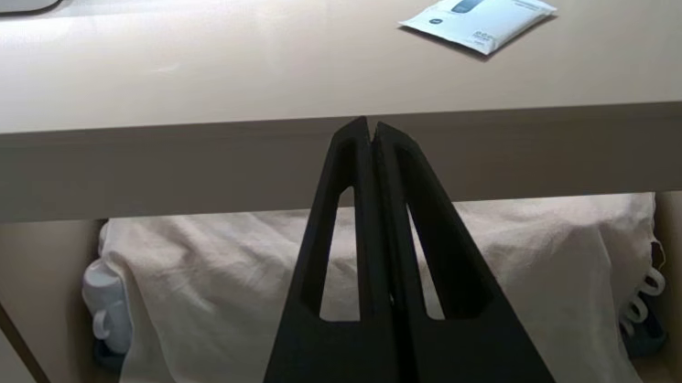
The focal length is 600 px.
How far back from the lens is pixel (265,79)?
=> Roughly 50.3 centimetres.
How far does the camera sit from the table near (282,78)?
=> Roughly 50.2 centimetres.
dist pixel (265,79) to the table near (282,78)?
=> Roughly 1.4 centimetres.
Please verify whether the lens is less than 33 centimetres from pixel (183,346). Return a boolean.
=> False
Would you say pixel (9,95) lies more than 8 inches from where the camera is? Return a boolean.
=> True
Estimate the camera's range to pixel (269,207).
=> Roughly 51.6 centimetres.
